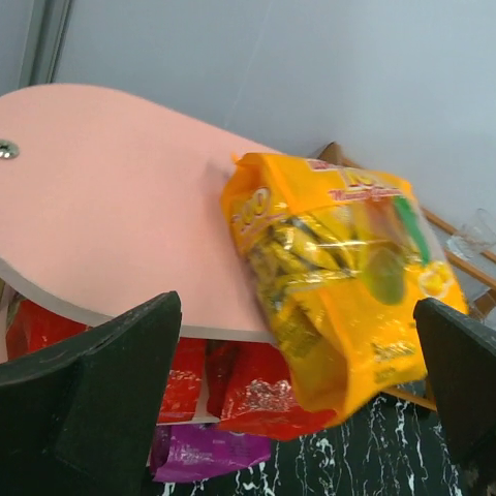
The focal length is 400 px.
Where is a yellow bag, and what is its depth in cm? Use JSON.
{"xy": [339, 247], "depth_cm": 23.7}
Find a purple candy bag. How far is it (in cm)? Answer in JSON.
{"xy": [190, 452], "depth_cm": 43.4}
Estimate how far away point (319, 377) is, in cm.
22.4
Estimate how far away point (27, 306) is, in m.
0.27
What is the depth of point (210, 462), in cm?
44.7
